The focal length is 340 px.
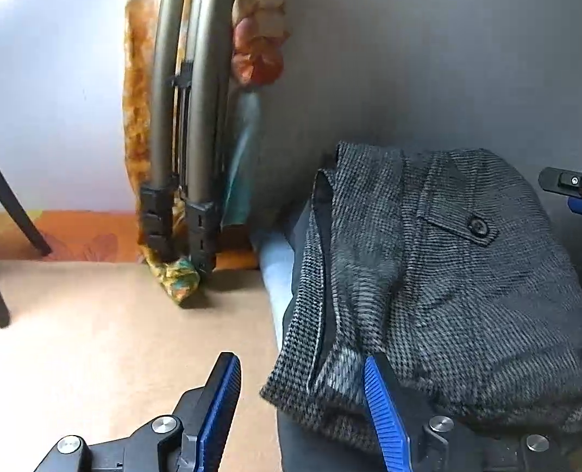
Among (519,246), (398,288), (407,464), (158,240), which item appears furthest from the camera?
(158,240)

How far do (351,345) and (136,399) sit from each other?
144mm

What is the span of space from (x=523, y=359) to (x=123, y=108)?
0.30 meters

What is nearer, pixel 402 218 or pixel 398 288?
pixel 398 288

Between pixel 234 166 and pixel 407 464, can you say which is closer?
pixel 407 464

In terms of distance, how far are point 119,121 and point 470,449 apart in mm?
294

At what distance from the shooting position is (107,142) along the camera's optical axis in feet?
0.81

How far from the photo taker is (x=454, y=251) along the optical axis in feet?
0.64

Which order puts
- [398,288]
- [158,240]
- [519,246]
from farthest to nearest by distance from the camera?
[158,240] → [519,246] → [398,288]

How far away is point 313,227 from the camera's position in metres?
0.20

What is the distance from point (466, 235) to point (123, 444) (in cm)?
22.1

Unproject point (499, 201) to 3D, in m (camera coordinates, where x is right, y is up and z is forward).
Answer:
(0.163, 0.032, 0.225)

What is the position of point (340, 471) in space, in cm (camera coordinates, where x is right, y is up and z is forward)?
(2.1, -10.4, 12.0)

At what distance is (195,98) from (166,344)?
0.537 ft

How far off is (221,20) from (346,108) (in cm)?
13.1

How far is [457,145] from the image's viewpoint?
27.2 cm

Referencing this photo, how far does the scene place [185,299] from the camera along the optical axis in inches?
9.60

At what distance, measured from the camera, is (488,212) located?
0.22 m

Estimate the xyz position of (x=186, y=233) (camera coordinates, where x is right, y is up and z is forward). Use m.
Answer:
(-0.085, 0.004, 0.261)

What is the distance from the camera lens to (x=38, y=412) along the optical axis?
14.6 centimetres

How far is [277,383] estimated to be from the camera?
4.82 inches

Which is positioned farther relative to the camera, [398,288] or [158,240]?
[158,240]

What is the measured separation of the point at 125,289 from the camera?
239mm
